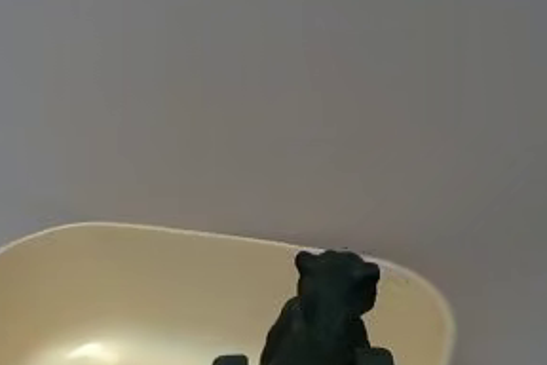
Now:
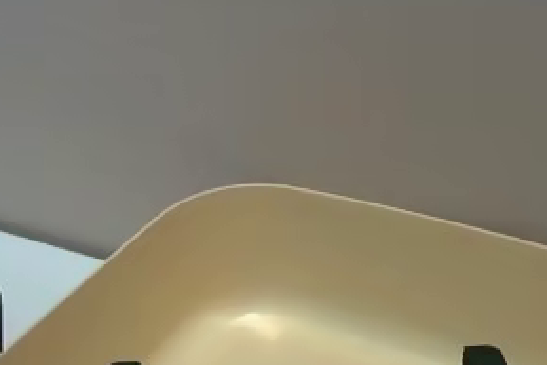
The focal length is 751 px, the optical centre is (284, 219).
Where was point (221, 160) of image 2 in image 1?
[49, 207]
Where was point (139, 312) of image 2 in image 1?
out of view
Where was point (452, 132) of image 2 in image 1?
[232, 164]
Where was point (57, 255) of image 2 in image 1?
out of view
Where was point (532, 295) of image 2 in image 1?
hidden
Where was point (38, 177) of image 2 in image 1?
out of view
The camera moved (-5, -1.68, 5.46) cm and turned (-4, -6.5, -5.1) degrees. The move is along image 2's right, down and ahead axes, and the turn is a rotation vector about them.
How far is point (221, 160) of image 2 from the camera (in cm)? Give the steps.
In image 1: (49, 207)
Lens distortion: small
Corrected for the turn = (49, 207) rotated by (4, 6.5, 5.1) degrees = (143, 139)
Shift in x = 143 - 221 = -78 px
Pixels from centre = 143 - 284 = -141 px
Depth = (focal length * move right - pixels from centre * move ahead) / shift = (751 * (-5) - (-141) * 5.46) / (-78) = (-3755 - (-769.86)) / (-78) = -2985.14 / (-78) = 38.3 cm
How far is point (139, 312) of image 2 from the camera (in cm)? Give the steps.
In image 1: out of view, so can't triangulate
Estimated depth ~ 35.5 cm
